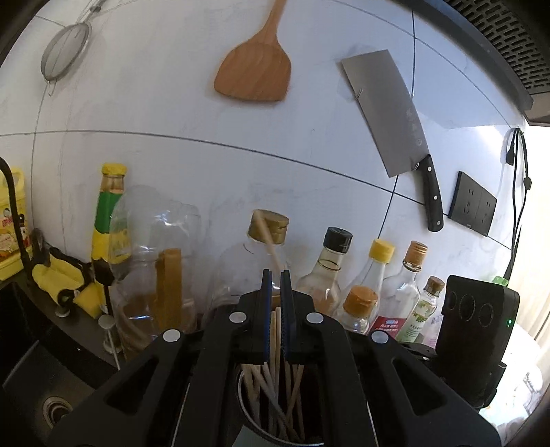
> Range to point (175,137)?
Estimated at 25 centimetres.
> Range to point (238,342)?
Estimated at 7 centimetres.
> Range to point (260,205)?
Estimated at 28 centimetres.
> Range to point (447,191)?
Estimated at 27 centimetres.
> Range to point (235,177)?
Estimated at 27 centimetres.
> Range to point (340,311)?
Estimated at 21 centimetres.
